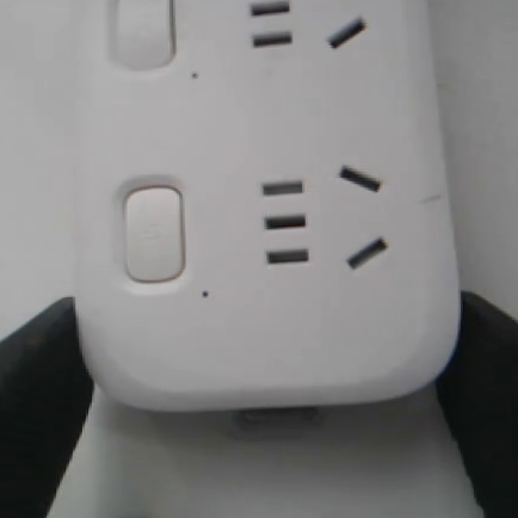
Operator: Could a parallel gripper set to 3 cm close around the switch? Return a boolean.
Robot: True
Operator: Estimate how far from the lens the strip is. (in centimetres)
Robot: 10.6
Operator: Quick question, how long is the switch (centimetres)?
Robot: 1.7
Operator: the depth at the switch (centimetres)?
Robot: 10.5
